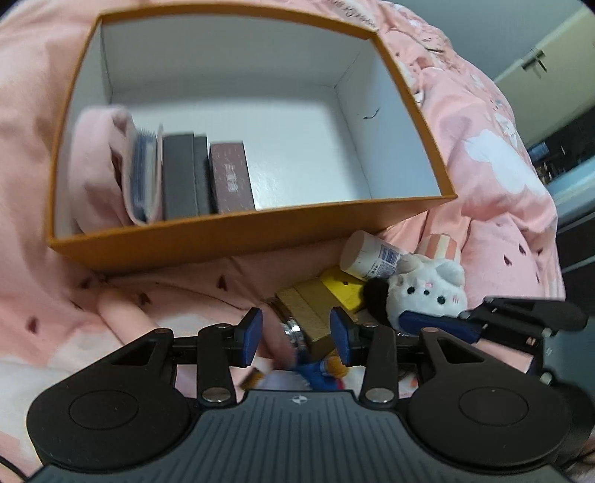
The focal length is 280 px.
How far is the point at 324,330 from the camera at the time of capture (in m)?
0.199

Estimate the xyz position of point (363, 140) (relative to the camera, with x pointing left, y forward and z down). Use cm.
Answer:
(-7.7, 31.3, -13.1)

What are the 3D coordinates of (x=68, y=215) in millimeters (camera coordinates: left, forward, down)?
(125, 111, -18)

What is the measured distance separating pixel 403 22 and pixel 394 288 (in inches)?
33.23

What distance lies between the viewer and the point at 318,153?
307mm

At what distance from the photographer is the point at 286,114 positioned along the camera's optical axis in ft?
0.993

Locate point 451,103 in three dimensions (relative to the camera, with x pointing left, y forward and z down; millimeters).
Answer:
(-281, 406, -270)

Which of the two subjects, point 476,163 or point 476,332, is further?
point 476,163

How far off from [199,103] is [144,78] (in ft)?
0.247

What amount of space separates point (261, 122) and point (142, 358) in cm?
27.6

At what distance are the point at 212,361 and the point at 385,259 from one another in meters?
0.212

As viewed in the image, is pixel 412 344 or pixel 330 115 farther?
pixel 330 115

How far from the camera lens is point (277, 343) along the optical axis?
0.200m

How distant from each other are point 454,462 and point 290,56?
354 mm

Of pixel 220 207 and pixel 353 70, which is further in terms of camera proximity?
pixel 353 70

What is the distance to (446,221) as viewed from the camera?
1.019ft

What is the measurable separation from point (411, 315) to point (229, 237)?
149 mm

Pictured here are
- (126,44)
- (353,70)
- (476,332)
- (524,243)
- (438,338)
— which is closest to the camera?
(438,338)

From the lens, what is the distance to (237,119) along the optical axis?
10.89 inches

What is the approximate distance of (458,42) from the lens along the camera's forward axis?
1382mm

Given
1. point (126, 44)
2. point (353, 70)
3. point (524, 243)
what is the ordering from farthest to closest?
point (353, 70), point (524, 243), point (126, 44)

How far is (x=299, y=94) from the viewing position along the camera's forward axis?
0.316 meters

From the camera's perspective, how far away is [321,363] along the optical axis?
0.177m
